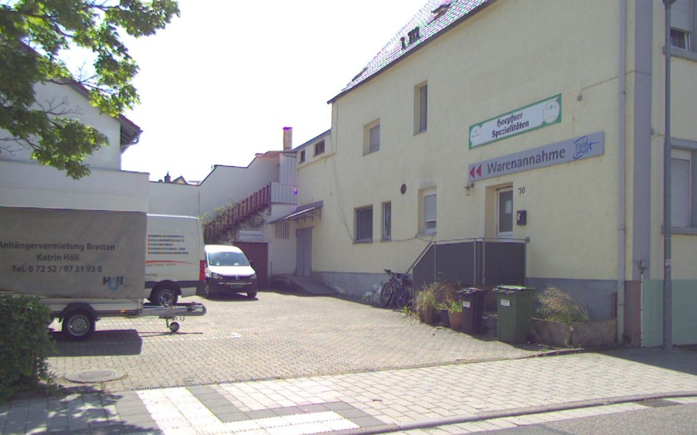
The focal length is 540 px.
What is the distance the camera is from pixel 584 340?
10.4 meters

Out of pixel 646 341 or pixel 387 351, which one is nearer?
pixel 387 351

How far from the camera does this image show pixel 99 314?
10012mm

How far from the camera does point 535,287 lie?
12.5 m

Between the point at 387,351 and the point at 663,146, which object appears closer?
the point at 387,351

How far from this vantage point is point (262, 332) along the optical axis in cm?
1114

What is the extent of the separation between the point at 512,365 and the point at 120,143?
1833 centimetres

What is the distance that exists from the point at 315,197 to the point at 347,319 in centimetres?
1097

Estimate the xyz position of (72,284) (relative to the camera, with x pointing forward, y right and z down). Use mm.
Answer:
(9469, -5027, 1149)

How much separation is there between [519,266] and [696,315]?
3.44 metres

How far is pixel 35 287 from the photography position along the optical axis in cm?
916

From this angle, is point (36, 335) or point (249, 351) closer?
point (36, 335)

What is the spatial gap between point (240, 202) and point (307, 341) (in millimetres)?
15602

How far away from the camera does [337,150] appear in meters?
21.8

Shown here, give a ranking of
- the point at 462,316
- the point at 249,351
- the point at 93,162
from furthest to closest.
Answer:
the point at 93,162 → the point at 462,316 → the point at 249,351

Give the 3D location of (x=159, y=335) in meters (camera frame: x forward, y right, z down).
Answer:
(10.27, -3.71, 2.22)

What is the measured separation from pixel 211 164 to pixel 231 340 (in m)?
17.0

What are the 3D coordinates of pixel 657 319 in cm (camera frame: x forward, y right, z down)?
(1085, 589, 191)

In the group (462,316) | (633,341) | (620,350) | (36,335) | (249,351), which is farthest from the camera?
(462,316)

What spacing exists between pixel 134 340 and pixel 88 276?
4.65ft

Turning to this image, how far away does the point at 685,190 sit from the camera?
11.8m

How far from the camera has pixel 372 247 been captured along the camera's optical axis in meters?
19.1

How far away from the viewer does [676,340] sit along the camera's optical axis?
11086 mm
